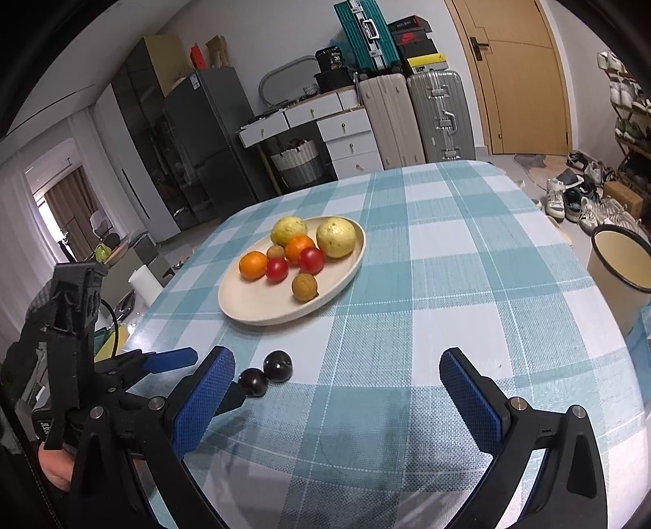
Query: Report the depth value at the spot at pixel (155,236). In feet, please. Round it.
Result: 9ft
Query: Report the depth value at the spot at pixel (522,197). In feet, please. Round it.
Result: 1ft
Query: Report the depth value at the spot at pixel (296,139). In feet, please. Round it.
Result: 6ft
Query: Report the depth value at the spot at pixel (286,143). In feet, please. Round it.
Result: 6ft
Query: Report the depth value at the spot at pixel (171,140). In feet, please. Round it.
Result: 6ft
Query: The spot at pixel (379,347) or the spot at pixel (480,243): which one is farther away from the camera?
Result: the spot at pixel (480,243)
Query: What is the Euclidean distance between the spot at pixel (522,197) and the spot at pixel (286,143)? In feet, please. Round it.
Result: 7ft
